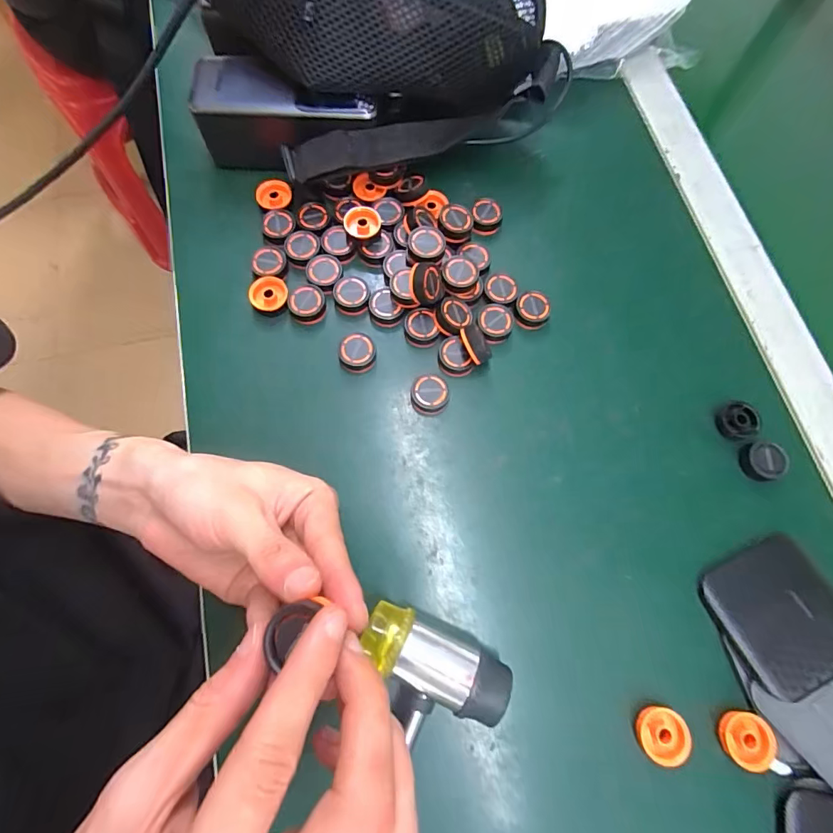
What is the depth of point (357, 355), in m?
0.293
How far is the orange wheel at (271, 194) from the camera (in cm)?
32.9
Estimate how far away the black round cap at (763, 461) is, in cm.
28.1
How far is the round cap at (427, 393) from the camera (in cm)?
29.1
